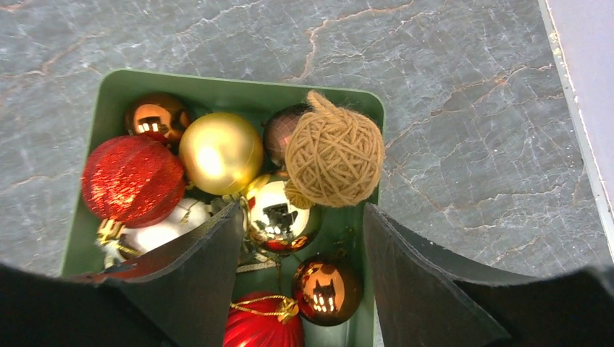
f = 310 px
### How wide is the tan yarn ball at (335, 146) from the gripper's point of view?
5.5cm

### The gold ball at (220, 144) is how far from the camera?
19.7cm

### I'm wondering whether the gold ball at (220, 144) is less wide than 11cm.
yes

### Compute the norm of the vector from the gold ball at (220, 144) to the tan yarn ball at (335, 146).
7.8cm

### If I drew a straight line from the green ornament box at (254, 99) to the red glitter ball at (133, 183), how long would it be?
9.7cm

